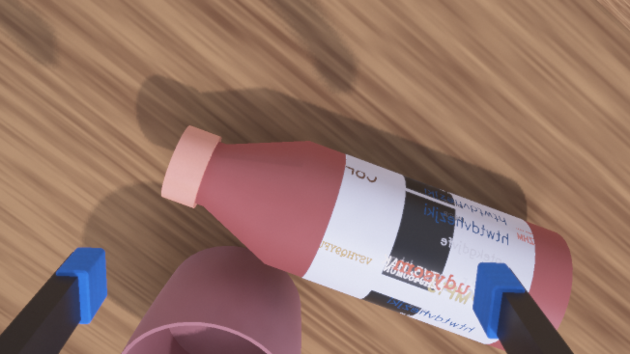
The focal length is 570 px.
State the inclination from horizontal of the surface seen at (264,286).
86 degrees
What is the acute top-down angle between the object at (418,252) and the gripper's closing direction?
18 degrees
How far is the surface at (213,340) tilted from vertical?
90 degrees
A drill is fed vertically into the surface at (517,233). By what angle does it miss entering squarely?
72 degrees
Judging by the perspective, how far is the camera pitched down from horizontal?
66 degrees
